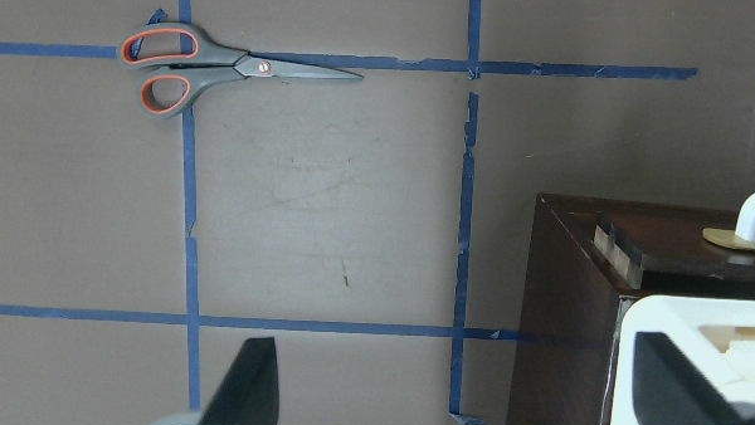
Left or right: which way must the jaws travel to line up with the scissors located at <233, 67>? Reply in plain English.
That's left.
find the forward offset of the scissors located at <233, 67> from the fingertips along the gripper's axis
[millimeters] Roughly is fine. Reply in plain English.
337 millimeters ahead.
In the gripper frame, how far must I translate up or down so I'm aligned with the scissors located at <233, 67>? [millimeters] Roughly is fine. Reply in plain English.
85 millimeters up in the wrist view.
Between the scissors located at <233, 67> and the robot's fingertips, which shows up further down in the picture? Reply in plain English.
The robot's fingertips are further down in the picture.
